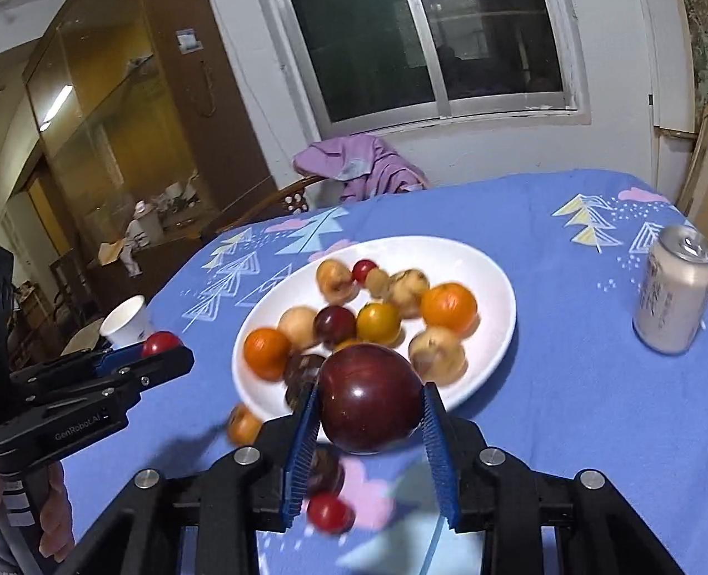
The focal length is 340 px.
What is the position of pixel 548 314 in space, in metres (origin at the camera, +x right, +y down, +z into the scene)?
(0.175, 0.023, 0.273)

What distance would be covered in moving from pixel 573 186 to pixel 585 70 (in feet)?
3.021

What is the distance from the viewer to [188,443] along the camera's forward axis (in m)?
0.273

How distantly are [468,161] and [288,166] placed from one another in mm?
784

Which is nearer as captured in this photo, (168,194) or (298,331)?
(298,331)

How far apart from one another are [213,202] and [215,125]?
1.045 ft

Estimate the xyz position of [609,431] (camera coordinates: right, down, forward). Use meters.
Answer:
(0.172, 0.095, 0.168)

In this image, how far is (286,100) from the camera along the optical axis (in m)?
1.284

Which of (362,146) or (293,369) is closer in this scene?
(293,369)

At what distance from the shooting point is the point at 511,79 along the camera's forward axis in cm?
108.3

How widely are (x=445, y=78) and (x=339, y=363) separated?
141.0 cm

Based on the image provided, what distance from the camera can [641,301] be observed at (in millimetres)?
205

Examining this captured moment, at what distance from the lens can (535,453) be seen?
180 millimetres

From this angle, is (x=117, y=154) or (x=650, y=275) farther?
(x=117, y=154)

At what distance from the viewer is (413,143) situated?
50.10 inches

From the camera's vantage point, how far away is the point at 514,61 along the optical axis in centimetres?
103.3

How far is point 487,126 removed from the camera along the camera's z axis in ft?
3.738
